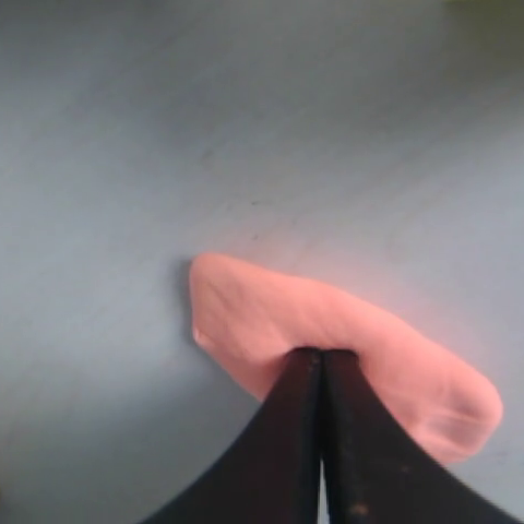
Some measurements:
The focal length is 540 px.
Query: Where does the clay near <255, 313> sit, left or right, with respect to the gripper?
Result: Left.
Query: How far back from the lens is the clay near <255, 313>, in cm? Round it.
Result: That's 11 cm.
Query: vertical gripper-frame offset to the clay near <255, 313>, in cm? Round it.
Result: Estimate: 2 cm up.
